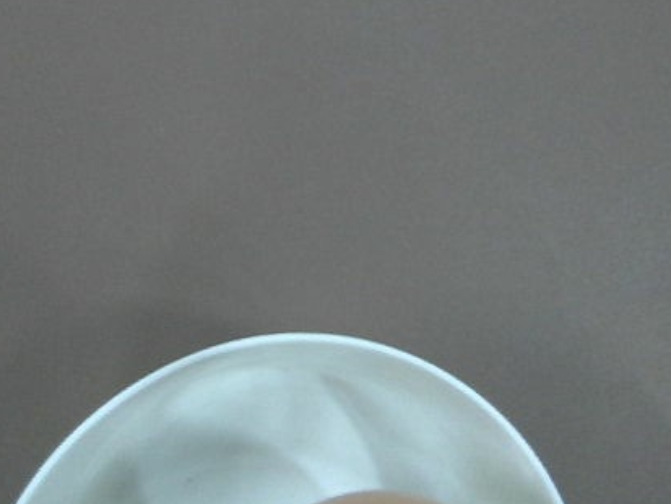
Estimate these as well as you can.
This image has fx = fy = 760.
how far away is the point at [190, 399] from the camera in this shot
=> ~0.185 metres
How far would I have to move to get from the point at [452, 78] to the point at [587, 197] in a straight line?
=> ~0.051 metres
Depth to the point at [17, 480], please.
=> ~0.189 metres
